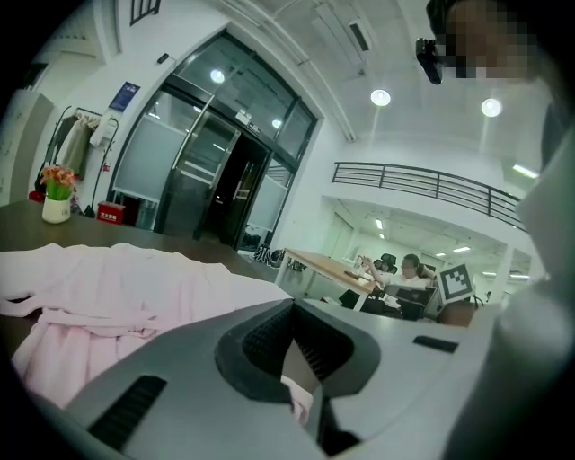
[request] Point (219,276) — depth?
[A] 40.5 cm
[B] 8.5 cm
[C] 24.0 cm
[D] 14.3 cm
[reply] [A]
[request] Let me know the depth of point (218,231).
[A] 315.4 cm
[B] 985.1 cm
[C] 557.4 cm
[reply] [A]
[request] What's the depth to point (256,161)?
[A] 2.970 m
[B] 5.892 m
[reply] [A]
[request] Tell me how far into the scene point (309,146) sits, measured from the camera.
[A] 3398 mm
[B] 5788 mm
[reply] [A]
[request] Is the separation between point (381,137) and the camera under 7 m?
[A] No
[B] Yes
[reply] [B]
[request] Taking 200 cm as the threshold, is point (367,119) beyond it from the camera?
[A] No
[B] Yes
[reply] [B]
